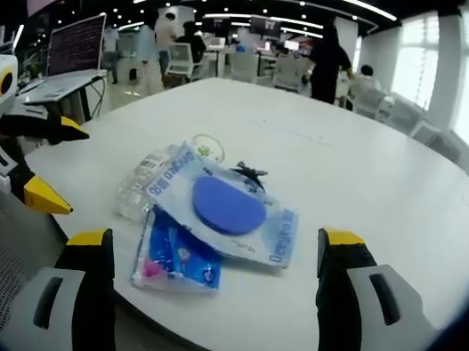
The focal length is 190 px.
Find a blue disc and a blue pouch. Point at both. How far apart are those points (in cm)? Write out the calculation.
Blue disc: pixel (227, 206), depth ≈ 24.5 cm
Blue pouch: pixel (175, 255), depth ≈ 17.7 cm
Gap in the image plane ≈ 7.0 cm
Depth gap = 24.5 − 17.7 = 6.8 cm
Total distance = √(gap in the image plane² + depth gap²) = √(7.0² + 6.8²) = 9.8 cm
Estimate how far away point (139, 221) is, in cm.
25.1
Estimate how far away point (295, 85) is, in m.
2.76
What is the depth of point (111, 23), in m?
4.26
